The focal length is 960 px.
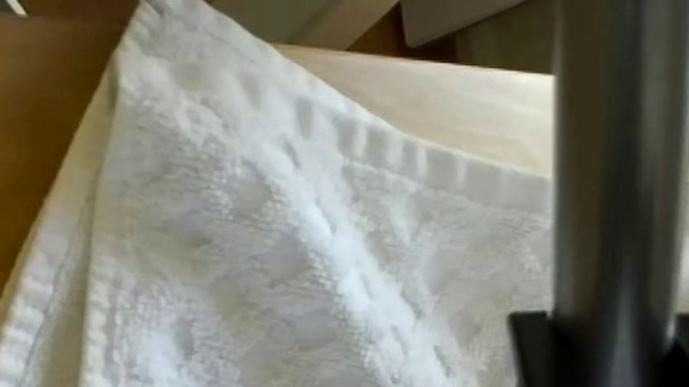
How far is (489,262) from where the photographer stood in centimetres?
27.5

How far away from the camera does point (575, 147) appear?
13.9cm

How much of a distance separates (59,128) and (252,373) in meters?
0.074

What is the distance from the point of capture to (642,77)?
0.131 meters

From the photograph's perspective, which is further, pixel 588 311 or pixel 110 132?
pixel 110 132

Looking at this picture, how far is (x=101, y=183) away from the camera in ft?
0.723

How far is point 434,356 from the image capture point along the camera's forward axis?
26.1 cm

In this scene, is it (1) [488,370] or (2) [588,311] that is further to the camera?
(1) [488,370]

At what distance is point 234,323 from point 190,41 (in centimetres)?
7.3

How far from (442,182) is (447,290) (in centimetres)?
3.1

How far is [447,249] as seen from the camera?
0.269 m

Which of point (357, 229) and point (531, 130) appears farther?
point (531, 130)

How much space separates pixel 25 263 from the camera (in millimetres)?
210

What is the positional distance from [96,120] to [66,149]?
1.4cm

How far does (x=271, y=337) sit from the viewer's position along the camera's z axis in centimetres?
23.3

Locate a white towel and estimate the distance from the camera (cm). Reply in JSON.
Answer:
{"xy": [276, 305], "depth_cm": 23.3}

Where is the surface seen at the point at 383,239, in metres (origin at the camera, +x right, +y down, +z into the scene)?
(0.011, 0.013, 0.257)

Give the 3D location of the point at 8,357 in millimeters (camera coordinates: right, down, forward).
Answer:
(-68, 34, 201)
